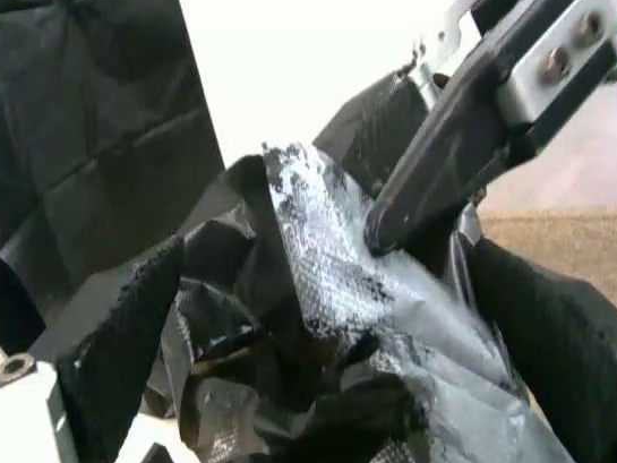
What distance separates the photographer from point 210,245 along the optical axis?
0.124 meters

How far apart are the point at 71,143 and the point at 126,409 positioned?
1.098 ft

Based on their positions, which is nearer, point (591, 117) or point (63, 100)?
point (63, 100)

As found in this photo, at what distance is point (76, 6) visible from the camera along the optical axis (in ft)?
1.155

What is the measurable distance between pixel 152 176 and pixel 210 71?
0.841 ft

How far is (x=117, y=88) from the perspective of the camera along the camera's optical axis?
1.266 feet

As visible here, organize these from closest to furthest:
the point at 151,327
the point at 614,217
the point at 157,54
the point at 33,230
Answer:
the point at 151,327
the point at 33,230
the point at 157,54
the point at 614,217

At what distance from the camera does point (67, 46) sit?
13.68 inches

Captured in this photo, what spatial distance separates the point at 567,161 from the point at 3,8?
757 millimetres

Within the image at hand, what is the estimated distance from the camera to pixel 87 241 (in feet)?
1.195

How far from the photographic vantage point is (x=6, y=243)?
28.9 centimetres

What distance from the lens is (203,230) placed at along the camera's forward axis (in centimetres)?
12.4

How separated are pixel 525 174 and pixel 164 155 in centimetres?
59.2

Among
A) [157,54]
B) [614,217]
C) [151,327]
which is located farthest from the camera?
[614,217]

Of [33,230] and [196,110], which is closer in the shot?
[33,230]

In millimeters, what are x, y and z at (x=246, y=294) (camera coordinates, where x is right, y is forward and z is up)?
(-21, 122, -16)

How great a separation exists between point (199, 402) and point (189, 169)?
0.361 metres

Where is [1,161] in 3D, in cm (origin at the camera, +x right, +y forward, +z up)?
(-24.8, 28.9, 4.3)

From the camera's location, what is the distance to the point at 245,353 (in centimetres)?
12.3

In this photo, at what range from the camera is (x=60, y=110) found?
1.119 ft

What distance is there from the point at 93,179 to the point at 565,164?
2.286ft

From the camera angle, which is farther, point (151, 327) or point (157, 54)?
point (157, 54)

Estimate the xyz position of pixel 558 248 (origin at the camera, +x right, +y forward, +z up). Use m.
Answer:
(0.366, 0.545, -0.019)
